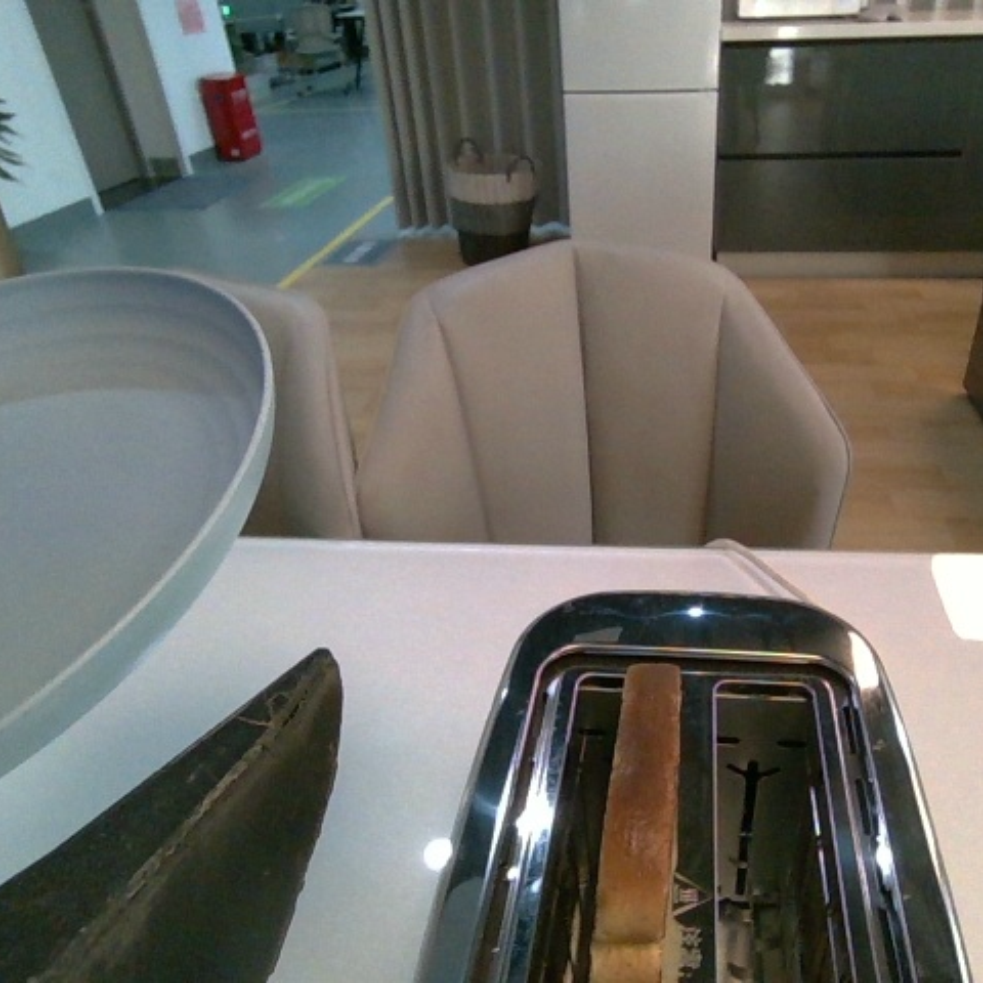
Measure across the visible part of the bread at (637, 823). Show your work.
True size: about 1.8 cm
Edges: (606, 820), (677, 828)
Size in pixels = sqrt((677 - 606)^2 + (828 - 820)^2) = 71 px
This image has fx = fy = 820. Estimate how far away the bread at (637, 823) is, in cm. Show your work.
Depth = focal length * true size / size in pixels = 820 * 1.8 / 71 = 20.8 cm
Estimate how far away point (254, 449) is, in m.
0.203
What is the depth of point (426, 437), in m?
0.799
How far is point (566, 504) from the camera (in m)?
0.899
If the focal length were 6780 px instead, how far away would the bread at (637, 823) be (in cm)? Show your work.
Depth = focal length * true size / size in pixels = 6780 * 1.8 / 71 = 171.9 cm
